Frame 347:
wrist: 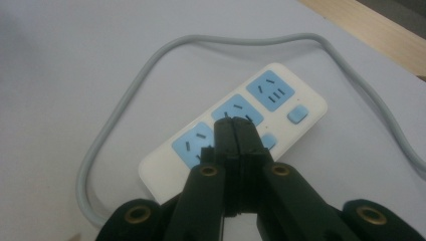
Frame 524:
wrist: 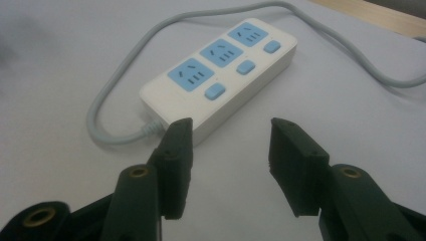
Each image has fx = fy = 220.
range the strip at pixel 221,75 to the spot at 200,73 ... 2 cm
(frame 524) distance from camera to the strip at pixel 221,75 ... 21 cm
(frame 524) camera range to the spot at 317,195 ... 7 cm
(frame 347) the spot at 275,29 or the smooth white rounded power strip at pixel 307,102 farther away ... the spot at 275,29
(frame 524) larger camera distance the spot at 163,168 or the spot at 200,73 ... the spot at 200,73
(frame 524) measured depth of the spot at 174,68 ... 21 cm
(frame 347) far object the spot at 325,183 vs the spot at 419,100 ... the spot at 419,100
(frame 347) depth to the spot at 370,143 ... 21 cm
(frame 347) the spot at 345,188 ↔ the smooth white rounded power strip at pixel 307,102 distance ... 8 cm
